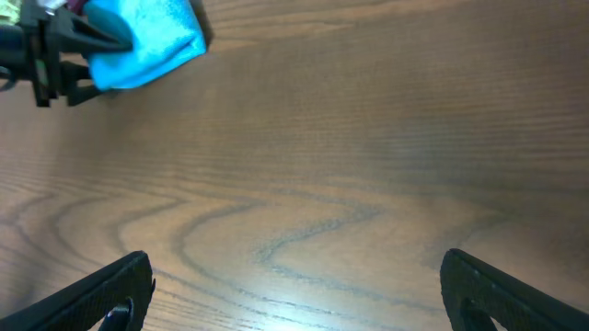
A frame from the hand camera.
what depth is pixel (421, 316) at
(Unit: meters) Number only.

0.203

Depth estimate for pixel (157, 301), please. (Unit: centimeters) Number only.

28.7

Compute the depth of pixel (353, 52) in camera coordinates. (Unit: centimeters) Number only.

28.2

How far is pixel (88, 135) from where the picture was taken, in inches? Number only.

15.7

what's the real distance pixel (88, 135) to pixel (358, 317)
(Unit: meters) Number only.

0.400

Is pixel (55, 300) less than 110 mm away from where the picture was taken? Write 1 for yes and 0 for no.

1

